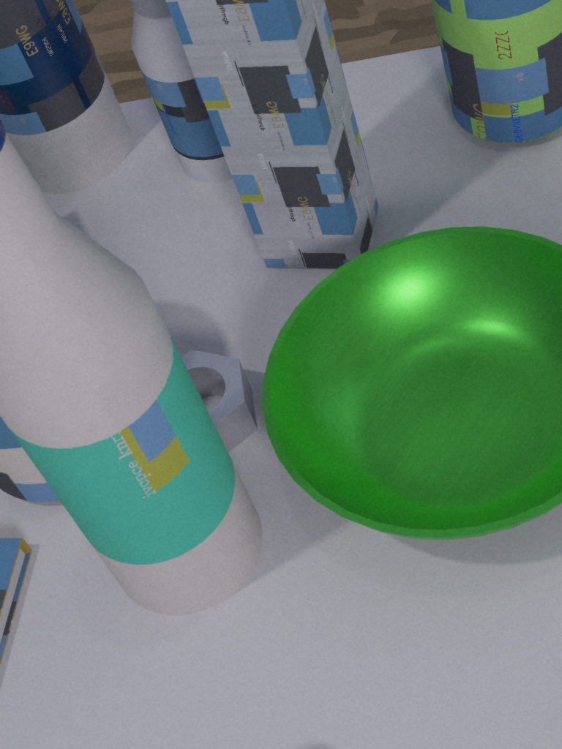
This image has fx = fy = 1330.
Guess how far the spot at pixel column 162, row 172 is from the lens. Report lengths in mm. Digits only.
652
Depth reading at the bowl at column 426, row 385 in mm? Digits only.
532
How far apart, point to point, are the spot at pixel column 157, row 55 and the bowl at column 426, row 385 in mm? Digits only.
188
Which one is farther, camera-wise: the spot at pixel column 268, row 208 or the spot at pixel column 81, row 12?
spot at pixel column 81, row 12
